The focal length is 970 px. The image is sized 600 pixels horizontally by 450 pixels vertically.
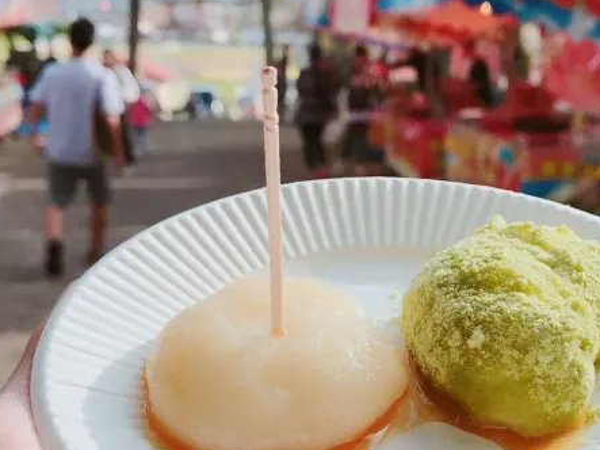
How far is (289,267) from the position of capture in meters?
2.17

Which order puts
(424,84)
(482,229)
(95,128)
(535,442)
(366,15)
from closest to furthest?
(535,442)
(482,229)
(95,128)
(366,15)
(424,84)

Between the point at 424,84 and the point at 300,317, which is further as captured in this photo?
the point at 424,84

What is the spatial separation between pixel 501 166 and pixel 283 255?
7.90m

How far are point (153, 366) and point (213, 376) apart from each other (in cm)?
14

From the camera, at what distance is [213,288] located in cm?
208

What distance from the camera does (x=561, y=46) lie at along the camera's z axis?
488 inches

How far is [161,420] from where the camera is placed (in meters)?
1.64

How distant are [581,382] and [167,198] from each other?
11.8m

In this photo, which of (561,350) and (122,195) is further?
(122,195)

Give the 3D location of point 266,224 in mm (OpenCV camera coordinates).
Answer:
(-76, 0, 2232)

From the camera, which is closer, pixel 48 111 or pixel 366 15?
pixel 48 111

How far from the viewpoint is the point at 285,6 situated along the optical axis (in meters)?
28.9

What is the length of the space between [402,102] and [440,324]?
13388 millimetres

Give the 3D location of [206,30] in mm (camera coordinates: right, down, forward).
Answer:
(-2950, -6186, 31939)

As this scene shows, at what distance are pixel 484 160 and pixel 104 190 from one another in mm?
4113

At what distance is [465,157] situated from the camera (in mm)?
10957

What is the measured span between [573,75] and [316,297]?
36.2ft

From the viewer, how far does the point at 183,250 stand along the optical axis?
212 cm

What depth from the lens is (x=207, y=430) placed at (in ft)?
5.24

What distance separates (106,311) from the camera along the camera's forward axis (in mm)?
1902

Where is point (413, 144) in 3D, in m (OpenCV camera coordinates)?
(1.53, -1.07, 12.99)

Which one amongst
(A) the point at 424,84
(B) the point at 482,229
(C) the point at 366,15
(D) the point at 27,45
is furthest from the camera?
(D) the point at 27,45
